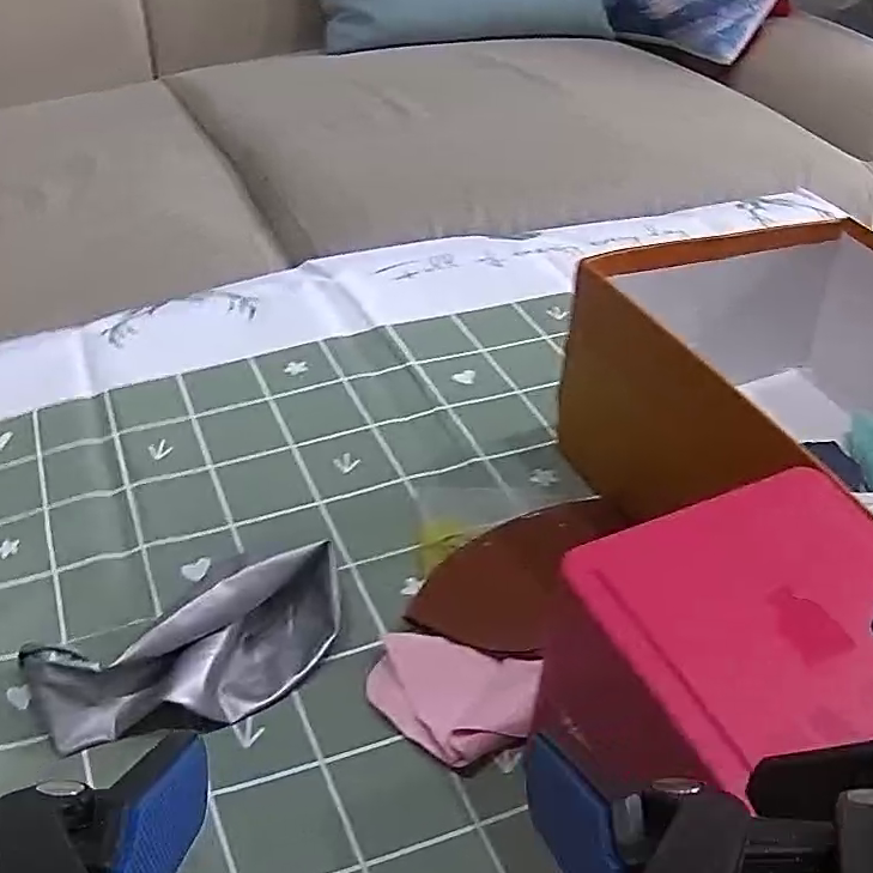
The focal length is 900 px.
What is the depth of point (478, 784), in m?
0.337
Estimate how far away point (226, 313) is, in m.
0.589
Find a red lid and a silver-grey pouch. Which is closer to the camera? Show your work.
Red lid: pixel (757, 623), depth ~ 24.3 cm
Silver-grey pouch: pixel (199, 659), depth ~ 35.4 cm
Compare the depths: 24.3 < 35.4
Closer: red lid
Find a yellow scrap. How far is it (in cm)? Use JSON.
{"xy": [446, 532], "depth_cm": 43.4}
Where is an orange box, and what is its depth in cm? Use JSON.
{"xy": [662, 383], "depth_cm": 37.1}
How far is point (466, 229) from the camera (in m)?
0.693
